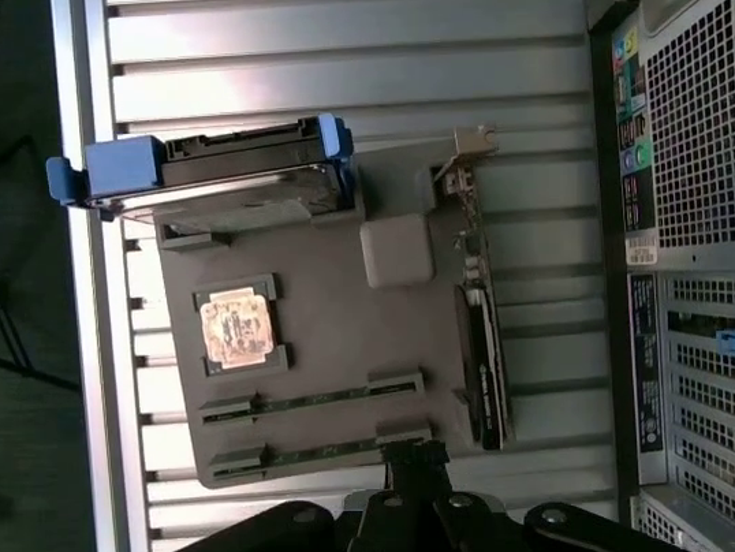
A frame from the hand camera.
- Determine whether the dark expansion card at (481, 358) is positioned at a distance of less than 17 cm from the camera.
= Nope.
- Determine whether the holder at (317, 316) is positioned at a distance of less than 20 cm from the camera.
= Nope.
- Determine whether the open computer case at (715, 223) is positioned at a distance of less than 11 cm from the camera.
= Nope.
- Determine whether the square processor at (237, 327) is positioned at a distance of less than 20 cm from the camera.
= Nope.
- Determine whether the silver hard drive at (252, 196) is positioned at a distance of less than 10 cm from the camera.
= Nope.
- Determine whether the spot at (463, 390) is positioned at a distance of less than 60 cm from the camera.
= Yep.
